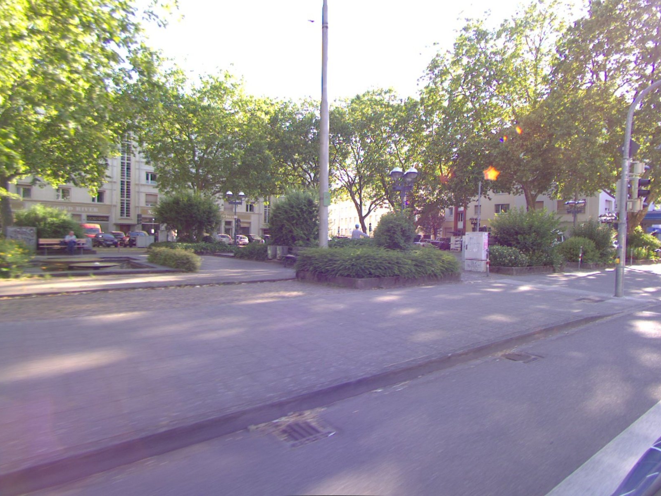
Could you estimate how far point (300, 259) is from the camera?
12.5 m

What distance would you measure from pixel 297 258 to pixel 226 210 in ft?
178

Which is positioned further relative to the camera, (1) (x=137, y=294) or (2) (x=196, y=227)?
(2) (x=196, y=227)

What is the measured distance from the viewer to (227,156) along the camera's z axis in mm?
37666

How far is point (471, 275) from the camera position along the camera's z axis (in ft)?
46.7

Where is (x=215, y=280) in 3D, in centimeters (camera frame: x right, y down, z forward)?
(-315, 85, 1128)

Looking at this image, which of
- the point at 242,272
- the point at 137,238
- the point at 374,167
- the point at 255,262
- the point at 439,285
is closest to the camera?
the point at 439,285

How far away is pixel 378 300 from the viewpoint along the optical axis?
8555 millimetres

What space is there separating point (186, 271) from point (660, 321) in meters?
12.2

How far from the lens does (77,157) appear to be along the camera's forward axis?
3142 centimetres

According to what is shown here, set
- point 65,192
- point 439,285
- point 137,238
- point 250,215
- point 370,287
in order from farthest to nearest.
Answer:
point 250,215
point 65,192
point 137,238
point 439,285
point 370,287

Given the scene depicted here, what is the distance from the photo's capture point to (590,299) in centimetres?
1003

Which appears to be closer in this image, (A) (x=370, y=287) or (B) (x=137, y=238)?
(A) (x=370, y=287)

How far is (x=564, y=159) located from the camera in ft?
87.9

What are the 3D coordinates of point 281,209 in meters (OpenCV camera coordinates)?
(-2.27, -1.74, 19.15)

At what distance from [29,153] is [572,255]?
3625cm

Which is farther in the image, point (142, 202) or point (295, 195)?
point (142, 202)

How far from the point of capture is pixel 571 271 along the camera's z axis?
688 inches

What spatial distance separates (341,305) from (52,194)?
180 ft

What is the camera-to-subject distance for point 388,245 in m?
13.7

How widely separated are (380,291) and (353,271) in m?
1.31

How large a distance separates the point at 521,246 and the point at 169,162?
3763cm

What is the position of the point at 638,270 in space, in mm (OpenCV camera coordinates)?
(14515, 1039, 19188)
